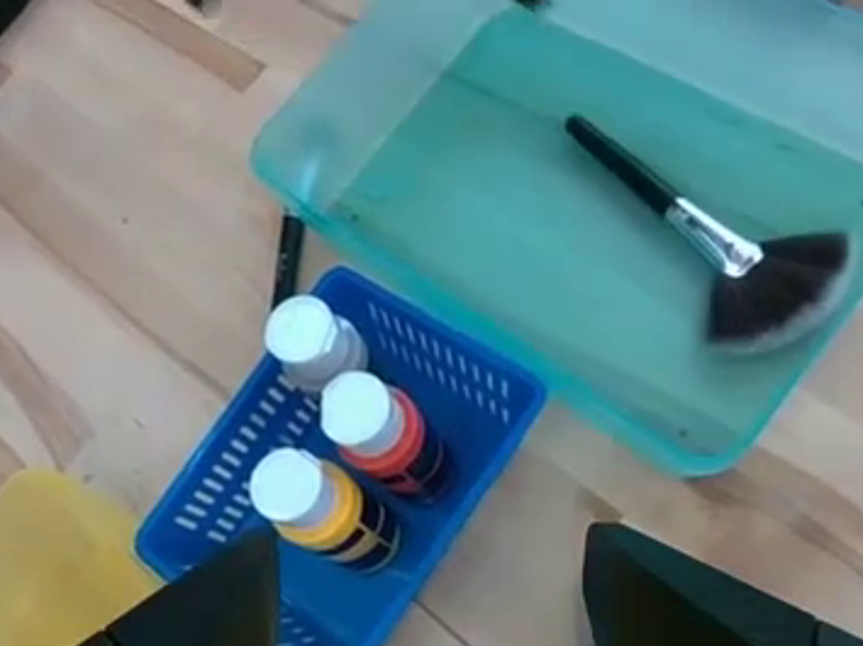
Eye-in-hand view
end effector to the blue basket at (440, 393) axial (centimeters):
26
